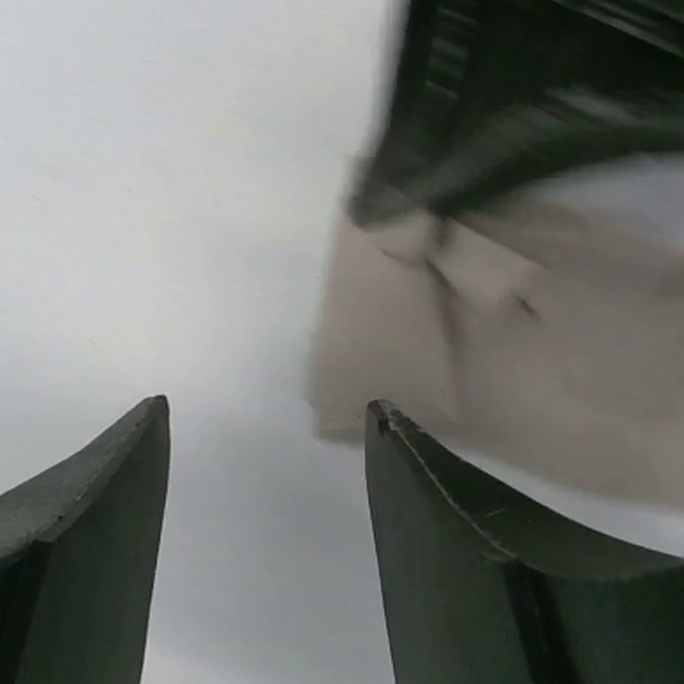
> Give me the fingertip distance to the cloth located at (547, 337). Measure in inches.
4.7 in
